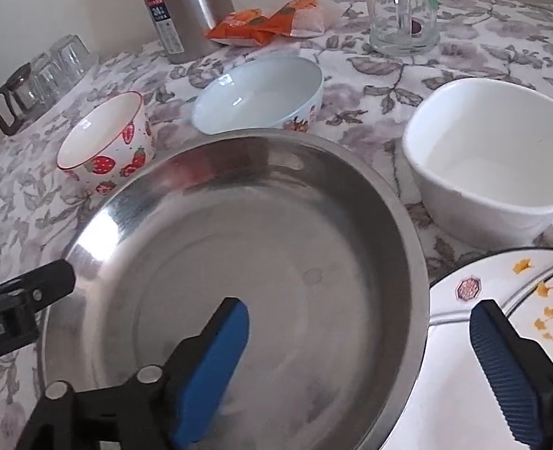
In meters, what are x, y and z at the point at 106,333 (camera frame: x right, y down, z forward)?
(-0.116, 0.071, 0.211)

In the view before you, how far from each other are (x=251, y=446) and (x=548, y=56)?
44.8 cm

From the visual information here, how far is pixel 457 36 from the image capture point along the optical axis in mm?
336

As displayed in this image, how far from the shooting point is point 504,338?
0.08 m

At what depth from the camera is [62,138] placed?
19.36 inches

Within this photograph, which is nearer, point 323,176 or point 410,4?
point 323,176

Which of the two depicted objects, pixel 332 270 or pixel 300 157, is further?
pixel 300 157

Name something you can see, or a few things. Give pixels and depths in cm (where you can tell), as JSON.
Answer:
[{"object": "white squarish bowl", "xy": [496, 157], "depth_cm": 22.2}, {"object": "steel plate", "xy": [246, 261], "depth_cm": 21.1}, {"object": "glass mug", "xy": [401, 0]}]

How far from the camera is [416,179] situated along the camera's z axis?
7.14 inches

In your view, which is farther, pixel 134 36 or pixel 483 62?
pixel 134 36

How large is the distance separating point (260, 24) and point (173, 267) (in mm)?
353

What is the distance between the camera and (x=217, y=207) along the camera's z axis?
240 mm

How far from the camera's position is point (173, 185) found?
0.811 ft

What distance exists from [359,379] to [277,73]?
10.31 inches

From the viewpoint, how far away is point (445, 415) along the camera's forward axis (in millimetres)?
148

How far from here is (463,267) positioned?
0.16 metres

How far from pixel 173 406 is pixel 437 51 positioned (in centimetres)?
39.6

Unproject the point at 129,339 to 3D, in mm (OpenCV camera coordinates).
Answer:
(-96, 71, 205)
